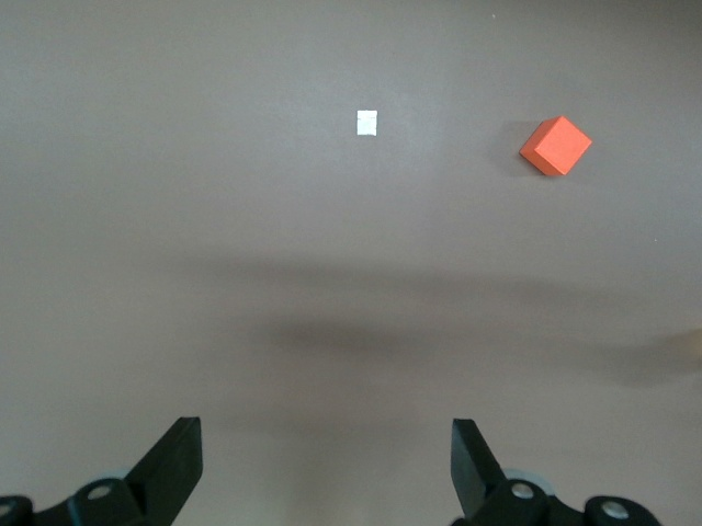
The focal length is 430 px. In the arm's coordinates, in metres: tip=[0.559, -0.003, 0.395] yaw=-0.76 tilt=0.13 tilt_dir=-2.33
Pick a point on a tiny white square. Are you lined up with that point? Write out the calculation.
Tiny white square: pixel (366, 126)
Where the gripper would land: (346, 247)
Error right in the image: about 0.029 m
Error up in the image: about 0.152 m
Image right, in the arm's axes = (cos(yaw), sin(yaw)) = (cos(-0.76), sin(-0.76)) = (0.725, -0.689)
Image up, in the arm's axes = (-sin(yaw), cos(yaw)) = (0.689, 0.725)
Move = error right * image right + error up * image up = 0.029 * (0.725, -0.689) + 0.152 * (0.689, 0.725) = (0.126, 0.090) m
New position = tip + move = (0.559, -0.003) + (0.126, 0.090) = (0.685, 0.087) m
Length of the move = sqrt(0.126^2 + 0.090^2) = 0.155 m
Lined up (within 0.02 m)? 0.155 >= 0.02, so no
